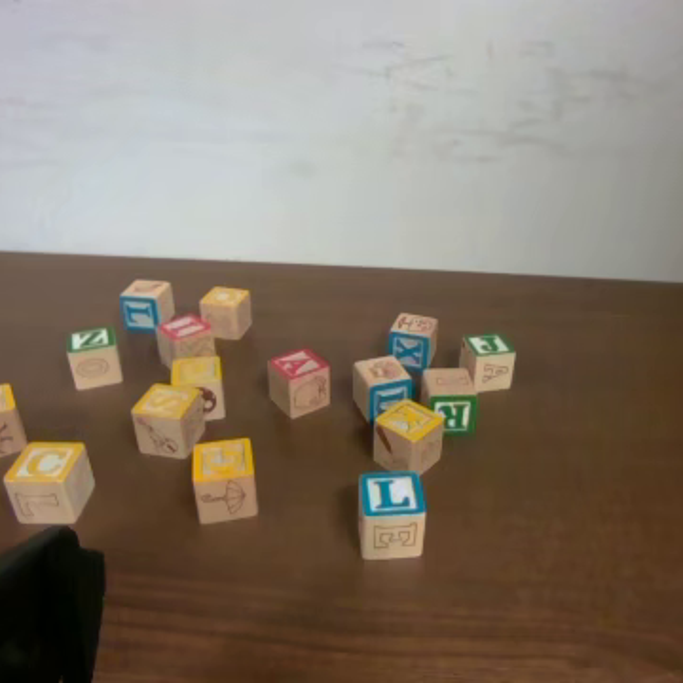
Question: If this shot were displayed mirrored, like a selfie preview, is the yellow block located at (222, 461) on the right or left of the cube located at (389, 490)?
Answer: Right.

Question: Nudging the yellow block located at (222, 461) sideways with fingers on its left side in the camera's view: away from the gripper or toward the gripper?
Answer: Toward the gripper.

